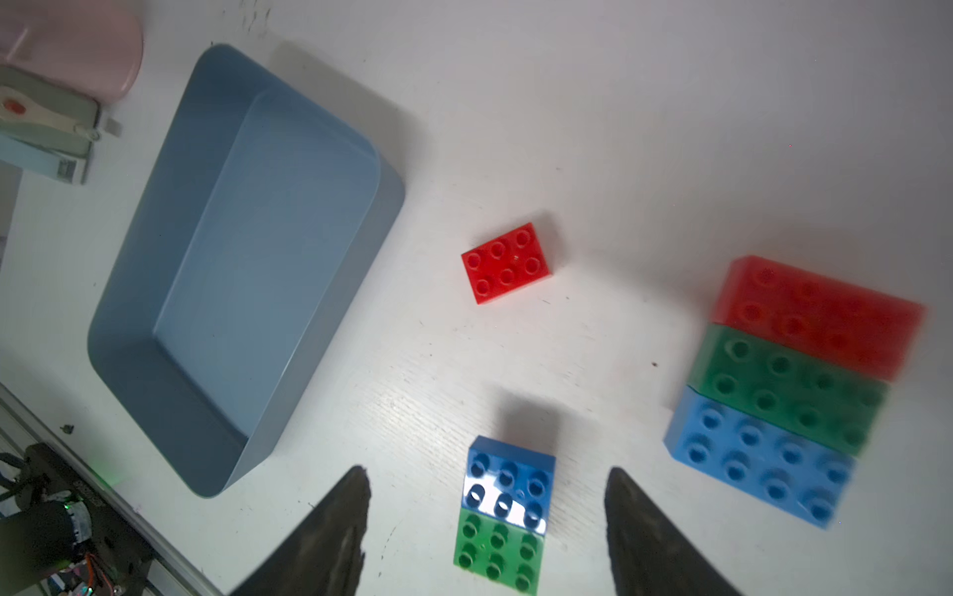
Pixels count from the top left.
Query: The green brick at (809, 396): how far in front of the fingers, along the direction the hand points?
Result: 0.048 m
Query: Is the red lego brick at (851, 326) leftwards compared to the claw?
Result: no
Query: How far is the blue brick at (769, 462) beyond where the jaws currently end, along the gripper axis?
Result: 0.039 m
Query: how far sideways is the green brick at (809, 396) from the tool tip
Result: 0.141 m to the right
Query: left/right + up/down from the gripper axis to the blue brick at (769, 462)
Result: 0.127 m to the right, 0.039 m down
